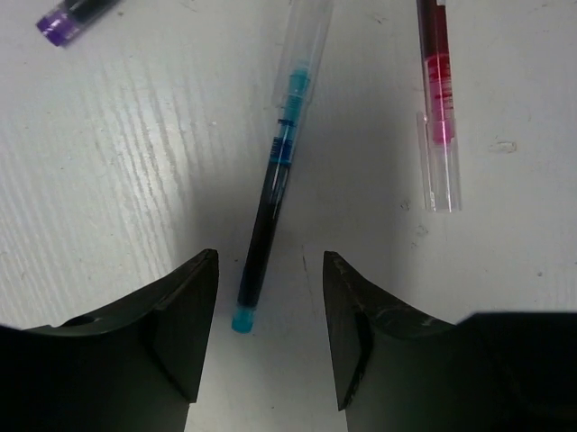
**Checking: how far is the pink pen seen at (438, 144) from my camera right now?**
Roughly 0.155m.

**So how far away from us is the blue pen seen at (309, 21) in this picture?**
Close to 0.139m.

